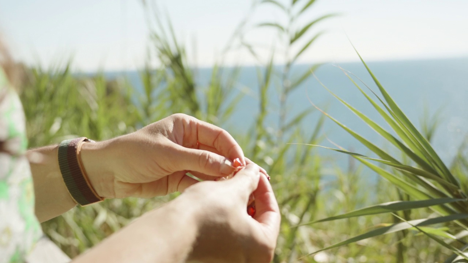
Side to side, the width of the woven wristband is about 0.8 inches.
In camera coordinates, the woven wristband has a depth of 17.6 inches.
